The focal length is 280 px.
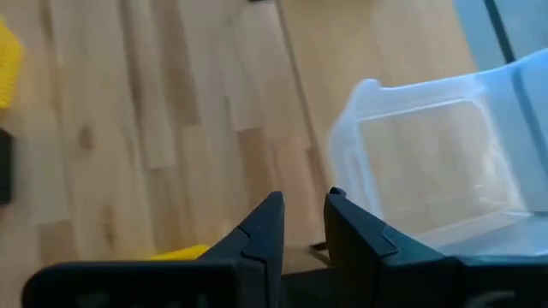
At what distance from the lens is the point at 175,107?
0.391m

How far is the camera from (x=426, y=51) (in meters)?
0.471

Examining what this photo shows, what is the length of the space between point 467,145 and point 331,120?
0.784ft

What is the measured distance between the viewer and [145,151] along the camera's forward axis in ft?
1.229

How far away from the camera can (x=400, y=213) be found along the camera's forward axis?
419 millimetres

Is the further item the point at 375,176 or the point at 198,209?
the point at 375,176

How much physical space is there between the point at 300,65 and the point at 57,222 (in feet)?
1.289

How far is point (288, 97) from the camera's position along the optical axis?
0.419 meters

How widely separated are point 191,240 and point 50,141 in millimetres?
225

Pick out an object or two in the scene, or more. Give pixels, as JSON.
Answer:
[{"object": "clear basket", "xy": [437, 162]}]

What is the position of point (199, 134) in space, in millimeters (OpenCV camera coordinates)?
(-112, -29, 390)

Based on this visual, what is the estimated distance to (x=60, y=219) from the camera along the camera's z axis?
345mm

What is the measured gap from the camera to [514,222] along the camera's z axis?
43.5 cm

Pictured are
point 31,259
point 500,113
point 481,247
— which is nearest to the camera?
point 31,259

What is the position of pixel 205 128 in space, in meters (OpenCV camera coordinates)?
(-0.104, -0.038, 0.393)

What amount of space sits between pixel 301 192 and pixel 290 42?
233 millimetres

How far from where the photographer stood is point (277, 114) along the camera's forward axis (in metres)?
0.413
